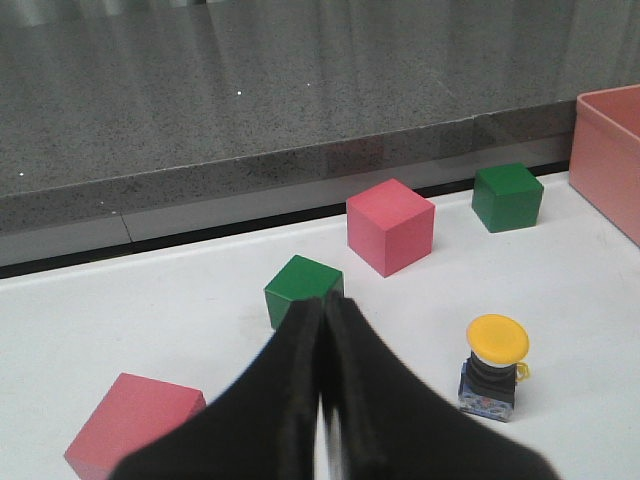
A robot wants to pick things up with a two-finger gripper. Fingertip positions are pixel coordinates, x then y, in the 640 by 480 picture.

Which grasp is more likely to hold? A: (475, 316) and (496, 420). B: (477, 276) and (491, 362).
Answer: A

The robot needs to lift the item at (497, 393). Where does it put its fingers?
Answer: [[447, 350], [540, 377]]

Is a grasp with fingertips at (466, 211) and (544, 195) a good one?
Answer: Yes

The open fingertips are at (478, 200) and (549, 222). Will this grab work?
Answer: No

